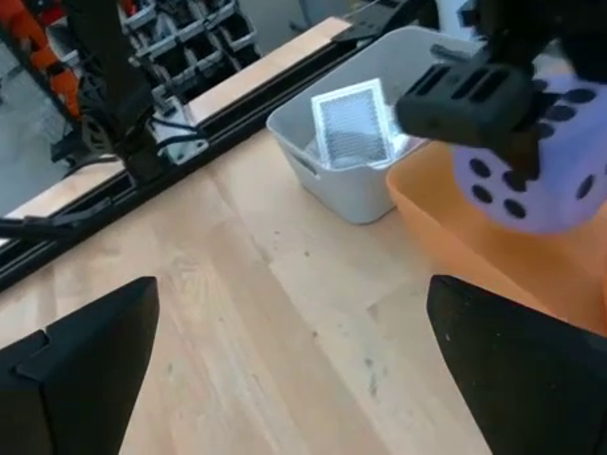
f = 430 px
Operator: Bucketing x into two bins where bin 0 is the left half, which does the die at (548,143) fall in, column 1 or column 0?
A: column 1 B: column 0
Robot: A
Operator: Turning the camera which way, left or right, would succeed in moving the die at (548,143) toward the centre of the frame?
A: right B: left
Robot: A
